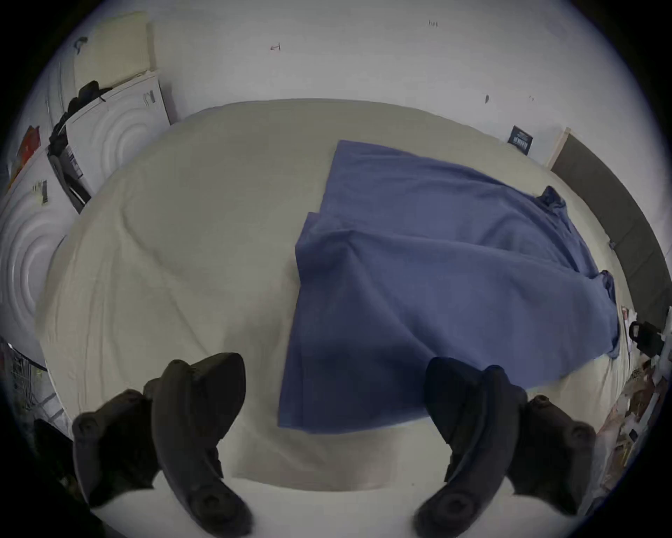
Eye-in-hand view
the surface at (x=214, y=249) depth from viewpoint: 16.4 cm
depth reading for the surface at (x=186, y=271): 15.0 cm
measured depth of the surface at (x=383, y=197): 21.3 cm
straight-line distance the surface at (x=186, y=271) to the surface at (x=294, y=283): 10.7 cm
estimated 3D distance, the surface at (x=198, y=164) to the surface at (x=214, y=249): 23.5 cm
